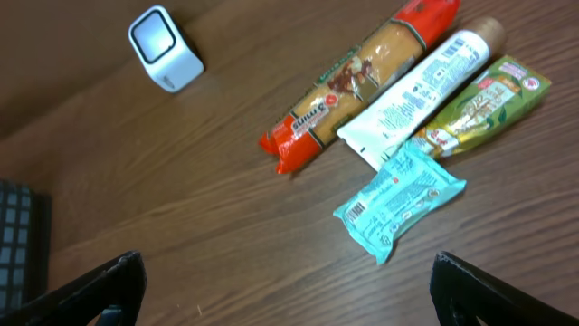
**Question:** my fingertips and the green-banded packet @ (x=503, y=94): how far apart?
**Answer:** 32.0 centimeters

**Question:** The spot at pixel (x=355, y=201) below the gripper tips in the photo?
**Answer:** No

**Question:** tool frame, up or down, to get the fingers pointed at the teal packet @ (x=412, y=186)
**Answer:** Down

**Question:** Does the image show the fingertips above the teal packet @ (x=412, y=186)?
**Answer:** No

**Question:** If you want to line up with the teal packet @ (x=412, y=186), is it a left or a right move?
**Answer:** Right

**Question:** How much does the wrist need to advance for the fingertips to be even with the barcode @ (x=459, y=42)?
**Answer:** 29.2 centimeters

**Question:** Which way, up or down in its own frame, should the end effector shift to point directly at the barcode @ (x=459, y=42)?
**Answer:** Up

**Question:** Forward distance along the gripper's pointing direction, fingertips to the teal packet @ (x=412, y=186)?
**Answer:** 21.1 centimeters

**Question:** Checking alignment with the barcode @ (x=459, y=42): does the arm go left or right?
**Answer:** Right

